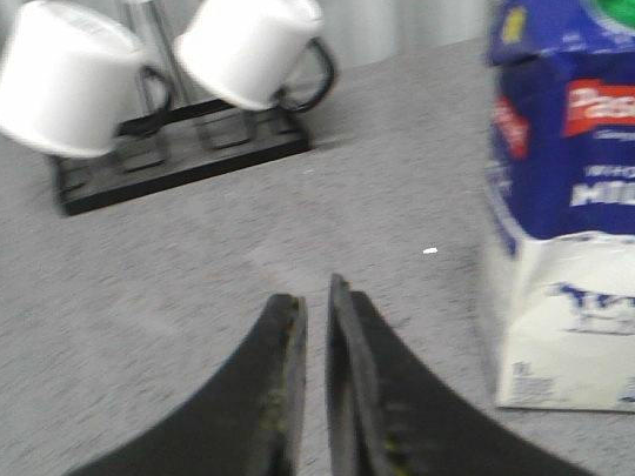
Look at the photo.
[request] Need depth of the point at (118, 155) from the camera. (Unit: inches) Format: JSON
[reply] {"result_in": 21.4}
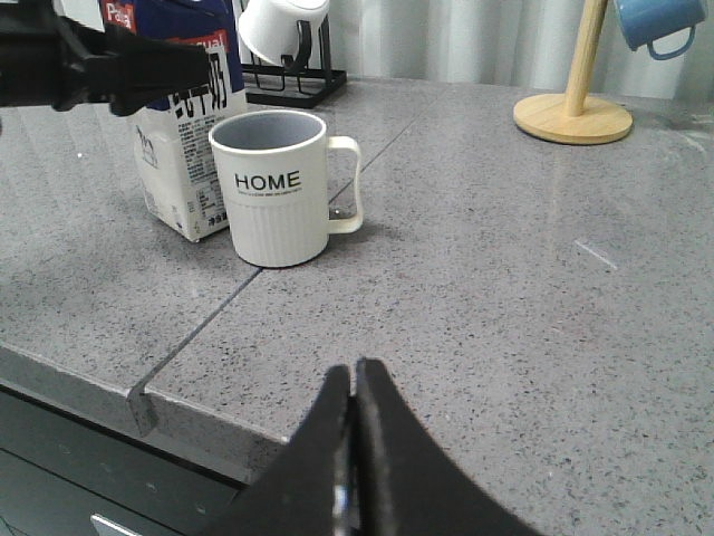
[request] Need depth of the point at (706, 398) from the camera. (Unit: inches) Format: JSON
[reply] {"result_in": 11.8}
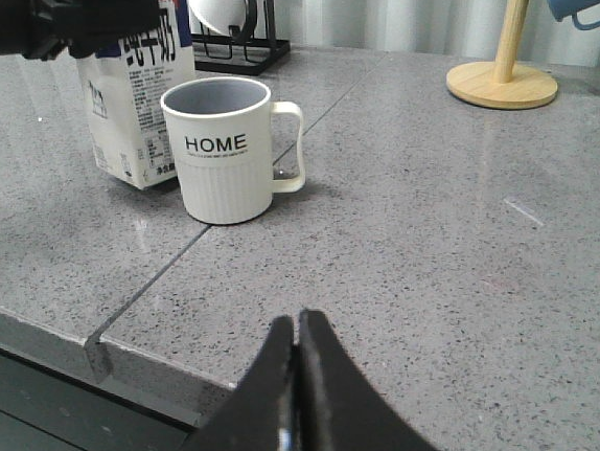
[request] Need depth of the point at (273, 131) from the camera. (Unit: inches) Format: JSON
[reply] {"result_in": 22.0}
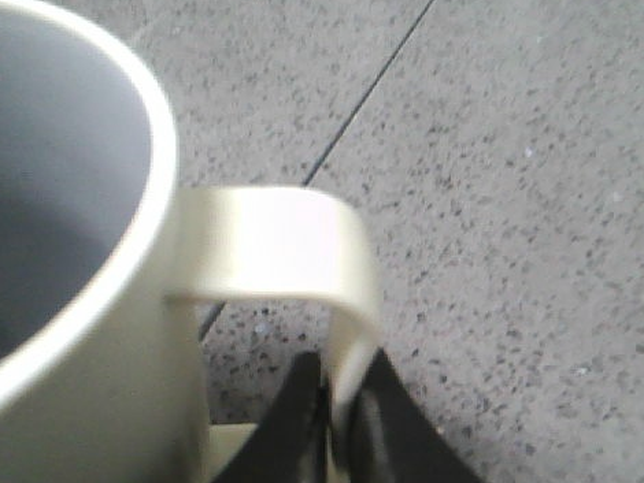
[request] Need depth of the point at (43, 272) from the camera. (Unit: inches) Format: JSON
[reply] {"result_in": 5.4}
